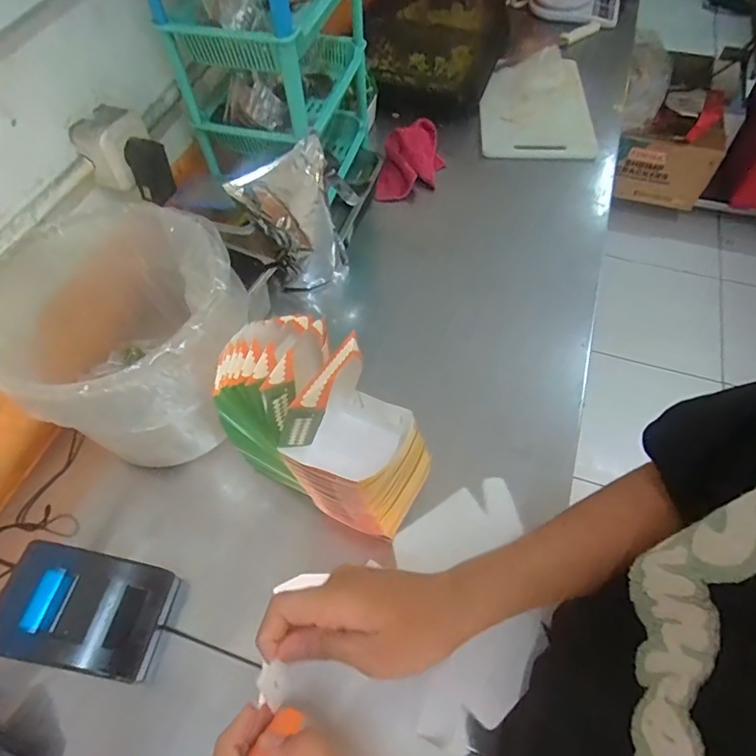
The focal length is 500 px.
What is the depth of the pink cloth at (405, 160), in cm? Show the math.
Edges: (407, 125), (407, 198)
Physical size ≈ 14.1 cm
Size in the image = 198 − 125 = 73 px
Distance = focal length × physical size ÷ size in the image = 500 × 14.1 ÷ 73 = 96.6 cm
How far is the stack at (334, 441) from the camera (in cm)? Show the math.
Edges: (223, 348), (424, 484)
Physical size ≈ 26.4 cm
Size in the image = √((424 − 223)² + (484 − 348)²) = 243 px
Distance = focal length × physical size ÷ size in the image = 500 × 26.4 ÷ 243 = 54.3 cm
